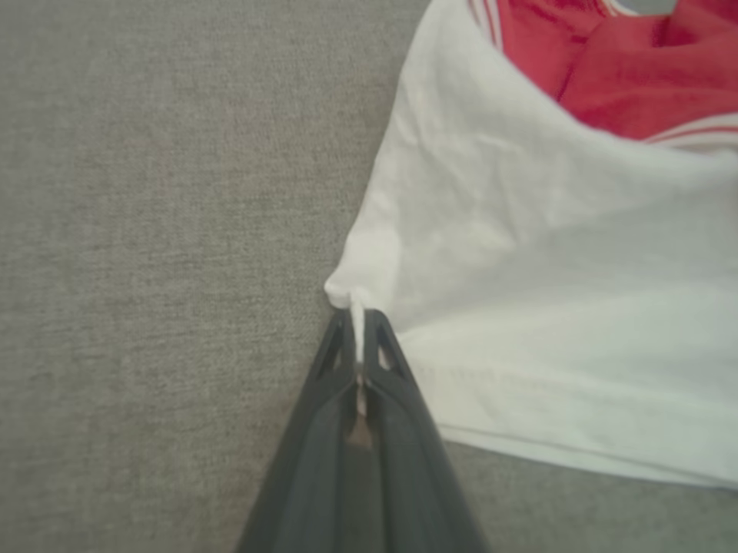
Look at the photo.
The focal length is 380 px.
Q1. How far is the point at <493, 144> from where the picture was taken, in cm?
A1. 9.6 centimetres

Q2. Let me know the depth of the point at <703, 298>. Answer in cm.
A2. 9.6 centimetres

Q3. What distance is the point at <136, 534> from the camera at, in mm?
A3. 72 millimetres

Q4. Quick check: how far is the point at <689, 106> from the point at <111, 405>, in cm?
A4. 16.0 centimetres

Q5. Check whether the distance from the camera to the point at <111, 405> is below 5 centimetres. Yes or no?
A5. No

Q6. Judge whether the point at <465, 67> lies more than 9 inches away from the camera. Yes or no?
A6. No

